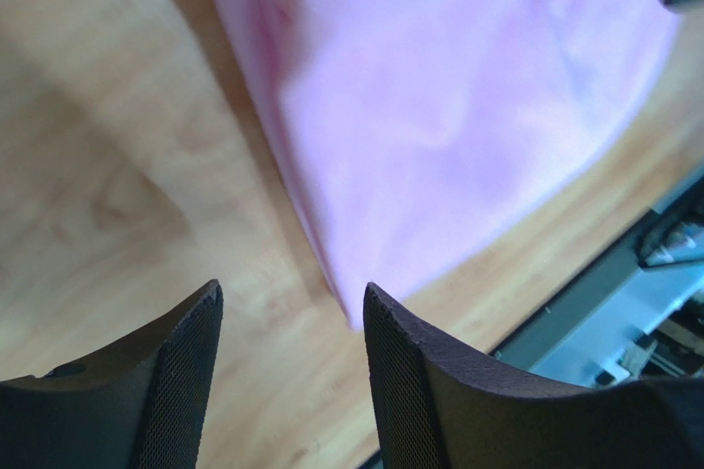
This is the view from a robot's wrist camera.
Question: Distance the end effector must still advance to come level with the pink cloth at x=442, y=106? Measure in cm.
Answer: 6.6 centimeters

Question: In the left-right direction, how far is the pink cloth from the fingers? Measure in cm.
Answer: 5.9 centimeters to the right

